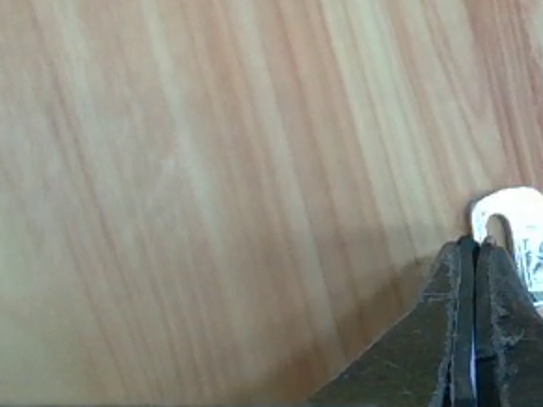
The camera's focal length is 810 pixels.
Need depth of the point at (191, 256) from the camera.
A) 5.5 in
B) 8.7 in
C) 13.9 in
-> A) 5.5 in
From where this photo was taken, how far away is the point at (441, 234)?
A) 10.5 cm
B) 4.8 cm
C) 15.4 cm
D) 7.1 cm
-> C) 15.4 cm
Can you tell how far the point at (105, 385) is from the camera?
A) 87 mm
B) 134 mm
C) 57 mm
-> B) 134 mm
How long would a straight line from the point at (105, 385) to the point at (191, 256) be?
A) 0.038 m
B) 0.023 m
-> B) 0.023 m
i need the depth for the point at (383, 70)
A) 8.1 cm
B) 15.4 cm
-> B) 15.4 cm
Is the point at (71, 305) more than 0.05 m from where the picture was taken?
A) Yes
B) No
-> A) Yes
